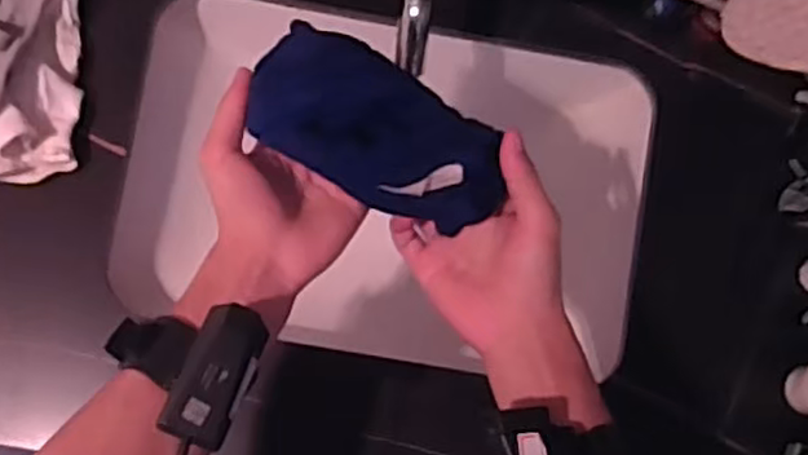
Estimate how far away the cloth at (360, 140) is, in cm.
48.2
